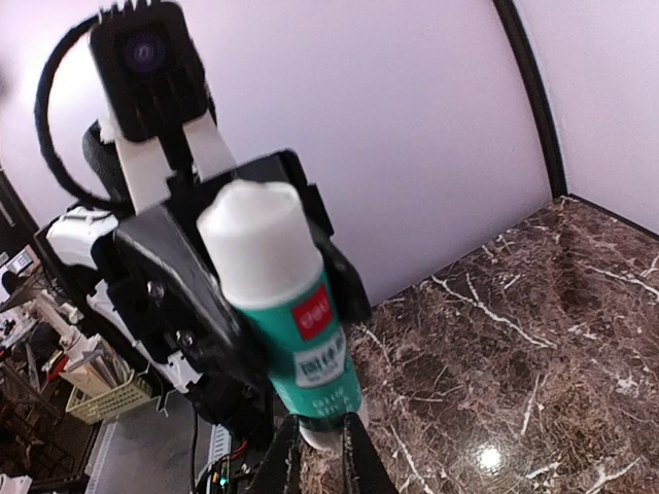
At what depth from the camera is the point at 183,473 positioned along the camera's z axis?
1.611 feet

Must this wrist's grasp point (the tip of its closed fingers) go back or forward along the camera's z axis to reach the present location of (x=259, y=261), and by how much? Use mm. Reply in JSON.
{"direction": "back", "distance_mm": 21}

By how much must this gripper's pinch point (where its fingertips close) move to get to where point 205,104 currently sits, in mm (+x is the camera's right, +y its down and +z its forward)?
(-45, -108, 33)

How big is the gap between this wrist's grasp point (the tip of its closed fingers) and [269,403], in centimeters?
52.0

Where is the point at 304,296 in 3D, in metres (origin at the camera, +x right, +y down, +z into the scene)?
(-0.003, 0.011, 0.077)

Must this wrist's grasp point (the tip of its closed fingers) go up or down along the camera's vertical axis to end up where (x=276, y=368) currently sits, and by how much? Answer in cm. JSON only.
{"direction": "up", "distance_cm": 2.1}

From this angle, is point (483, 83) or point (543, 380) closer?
point (543, 380)

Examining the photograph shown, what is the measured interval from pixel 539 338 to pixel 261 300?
1.551ft

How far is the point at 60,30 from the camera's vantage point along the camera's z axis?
0.416 meters

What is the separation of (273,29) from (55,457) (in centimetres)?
299.5

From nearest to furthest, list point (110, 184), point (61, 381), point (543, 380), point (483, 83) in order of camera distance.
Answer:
point (110, 184) < point (543, 380) < point (483, 83) < point (61, 381)

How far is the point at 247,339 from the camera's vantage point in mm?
77

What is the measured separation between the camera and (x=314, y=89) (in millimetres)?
535

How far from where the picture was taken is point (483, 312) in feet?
1.666

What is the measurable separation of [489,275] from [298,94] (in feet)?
1.461

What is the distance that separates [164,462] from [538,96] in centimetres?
101.0

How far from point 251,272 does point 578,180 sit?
0.775m

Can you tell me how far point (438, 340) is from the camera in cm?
51.1

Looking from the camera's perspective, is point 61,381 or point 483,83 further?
point 61,381

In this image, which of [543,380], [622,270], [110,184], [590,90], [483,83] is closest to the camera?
[110,184]

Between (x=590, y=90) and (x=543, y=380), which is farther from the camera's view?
(x=590, y=90)

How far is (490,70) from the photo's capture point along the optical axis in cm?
55.9

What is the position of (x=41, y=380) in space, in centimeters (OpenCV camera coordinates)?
(-264.1, 125.9, 246.5)

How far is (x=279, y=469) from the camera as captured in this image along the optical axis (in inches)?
2.69

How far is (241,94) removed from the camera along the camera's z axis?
522mm

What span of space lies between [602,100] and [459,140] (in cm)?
28.3

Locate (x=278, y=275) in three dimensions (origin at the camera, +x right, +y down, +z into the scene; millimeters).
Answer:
(-9, 6, 74)
